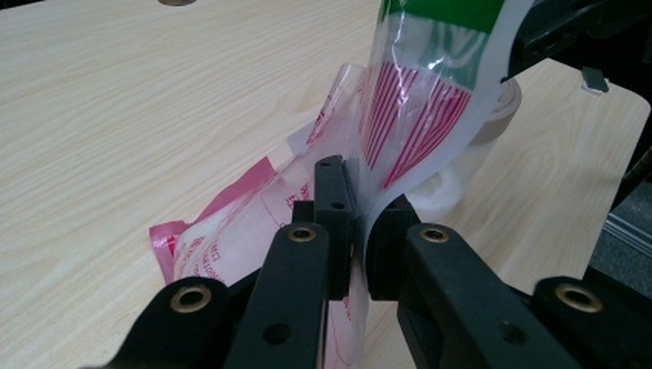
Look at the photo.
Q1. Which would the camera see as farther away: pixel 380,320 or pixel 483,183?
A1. pixel 483,183

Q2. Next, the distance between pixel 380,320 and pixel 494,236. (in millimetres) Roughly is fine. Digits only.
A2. 104

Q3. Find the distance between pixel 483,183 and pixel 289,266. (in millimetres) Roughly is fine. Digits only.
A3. 235

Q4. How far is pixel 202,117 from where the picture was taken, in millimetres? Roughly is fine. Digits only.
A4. 283

